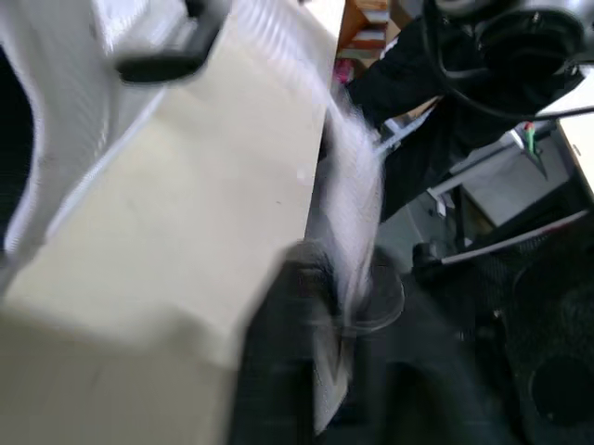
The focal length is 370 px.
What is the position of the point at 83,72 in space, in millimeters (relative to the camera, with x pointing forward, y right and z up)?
(93, -55, 39)

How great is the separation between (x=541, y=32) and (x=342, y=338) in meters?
0.25

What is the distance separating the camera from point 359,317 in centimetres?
6.3

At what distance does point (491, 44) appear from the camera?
0.783 ft

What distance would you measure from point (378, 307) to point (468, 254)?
37.8 centimetres

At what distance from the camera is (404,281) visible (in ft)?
0.22

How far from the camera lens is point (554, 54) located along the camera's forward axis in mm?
233

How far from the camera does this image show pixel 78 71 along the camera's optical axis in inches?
3.59

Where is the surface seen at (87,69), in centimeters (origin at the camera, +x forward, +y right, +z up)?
(9.4, -5.5, 4.0)

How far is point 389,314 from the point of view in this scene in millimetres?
63

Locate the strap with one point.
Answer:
(348,233)

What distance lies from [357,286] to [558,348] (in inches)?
7.29

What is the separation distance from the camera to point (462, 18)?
23.7 cm

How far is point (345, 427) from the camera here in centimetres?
6.3

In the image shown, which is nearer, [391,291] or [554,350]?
[391,291]

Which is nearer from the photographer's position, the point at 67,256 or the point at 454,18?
the point at 67,256
